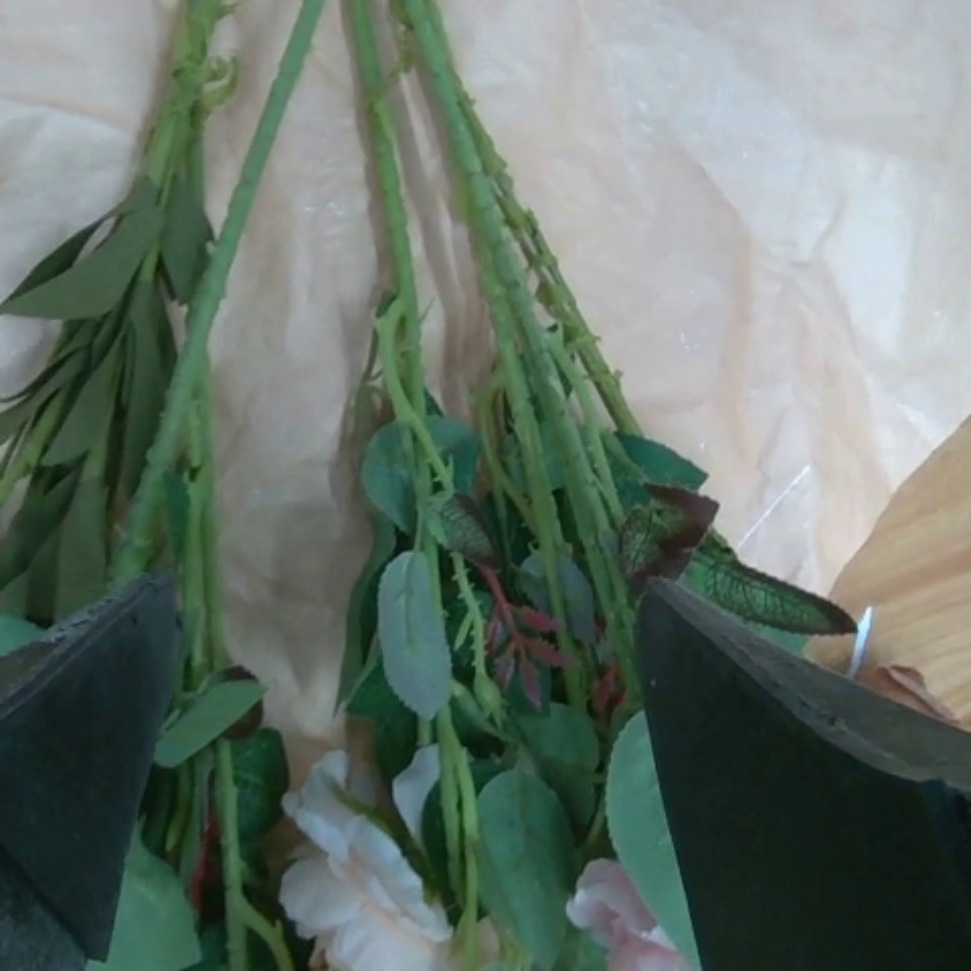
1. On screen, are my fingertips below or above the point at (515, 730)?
above
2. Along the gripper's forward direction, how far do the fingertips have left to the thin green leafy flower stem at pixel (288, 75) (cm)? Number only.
11.9
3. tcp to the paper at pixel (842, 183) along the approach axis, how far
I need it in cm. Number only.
15.7
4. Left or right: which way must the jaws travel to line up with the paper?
right
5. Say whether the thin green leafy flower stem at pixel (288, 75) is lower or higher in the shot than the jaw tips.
higher
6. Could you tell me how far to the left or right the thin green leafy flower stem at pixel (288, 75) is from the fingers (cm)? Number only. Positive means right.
-2.8
